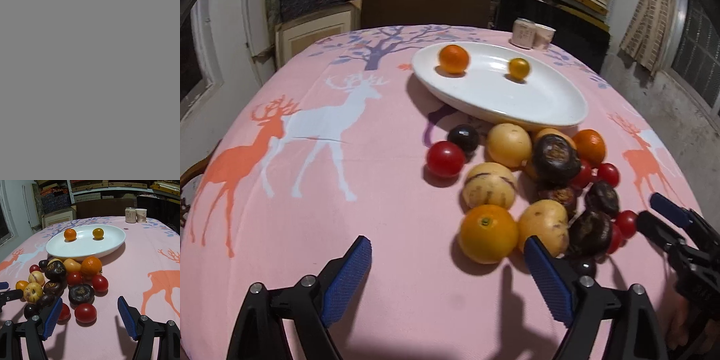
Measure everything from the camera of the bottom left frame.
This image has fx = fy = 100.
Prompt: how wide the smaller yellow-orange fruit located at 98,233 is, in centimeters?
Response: ~3.8 cm.

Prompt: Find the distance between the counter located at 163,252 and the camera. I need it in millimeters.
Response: ~242 mm.

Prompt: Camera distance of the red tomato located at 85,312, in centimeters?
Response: ~12.8 cm.

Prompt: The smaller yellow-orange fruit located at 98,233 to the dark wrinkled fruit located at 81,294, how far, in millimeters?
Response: ~240 mm.

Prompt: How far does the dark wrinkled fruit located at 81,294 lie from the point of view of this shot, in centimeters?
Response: ~15.7 cm.

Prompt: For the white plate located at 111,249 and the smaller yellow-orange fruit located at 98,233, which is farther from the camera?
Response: The smaller yellow-orange fruit.

